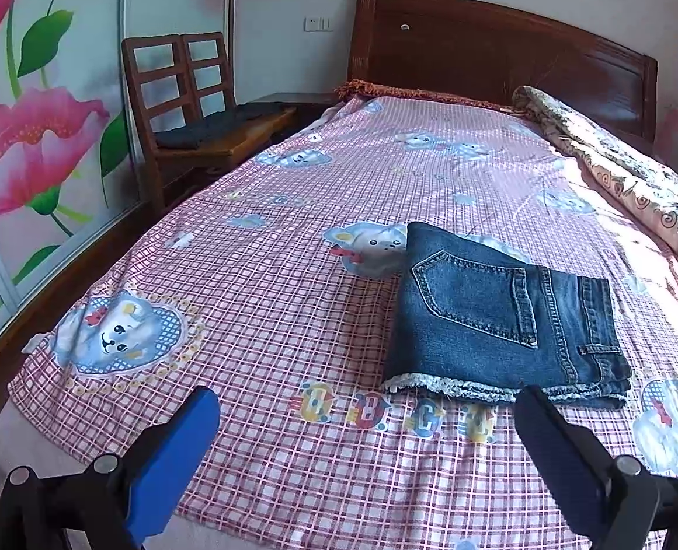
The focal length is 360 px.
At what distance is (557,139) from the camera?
110.5cm

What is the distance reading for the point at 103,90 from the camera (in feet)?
3.62

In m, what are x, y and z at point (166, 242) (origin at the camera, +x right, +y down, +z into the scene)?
(-0.265, -0.051, 0.506)

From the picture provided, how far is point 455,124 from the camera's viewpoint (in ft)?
3.90

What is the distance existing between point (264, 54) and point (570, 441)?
7.717 ft

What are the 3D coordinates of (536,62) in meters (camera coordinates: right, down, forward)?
(1.037, -1.172, 1.471)

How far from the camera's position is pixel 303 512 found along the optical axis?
0.22 meters

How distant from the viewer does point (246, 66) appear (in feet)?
6.40

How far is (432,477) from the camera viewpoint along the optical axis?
23.7 centimetres

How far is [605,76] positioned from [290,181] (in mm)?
1965

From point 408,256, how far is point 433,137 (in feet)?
2.50

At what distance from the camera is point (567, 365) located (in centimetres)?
29.1

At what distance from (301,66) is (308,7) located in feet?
1.27

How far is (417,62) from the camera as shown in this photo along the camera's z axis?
1635mm

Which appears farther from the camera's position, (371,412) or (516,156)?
(516,156)

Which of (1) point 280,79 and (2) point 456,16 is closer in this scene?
(2) point 456,16

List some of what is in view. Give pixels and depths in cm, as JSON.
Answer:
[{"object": "pink checked bedsheet", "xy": [260, 319], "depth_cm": 37.9}, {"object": "folded denim jeans", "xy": [505, 330], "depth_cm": 32.7}]
